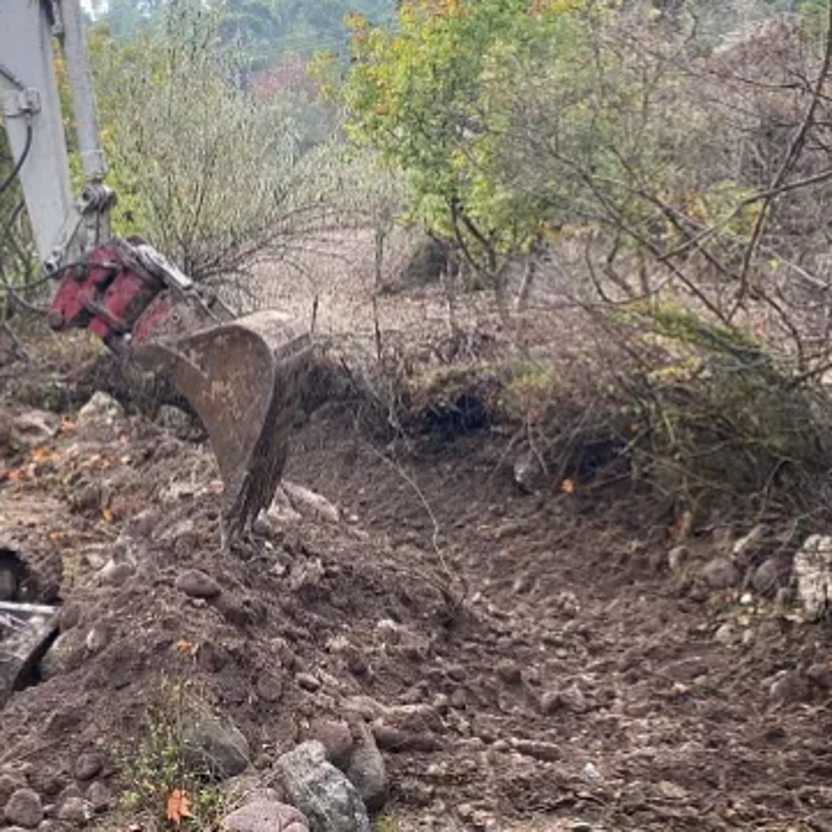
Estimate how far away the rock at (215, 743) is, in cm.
481.2
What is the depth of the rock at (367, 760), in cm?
484.8
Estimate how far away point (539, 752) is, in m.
5.430
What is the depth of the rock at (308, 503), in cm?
809.0
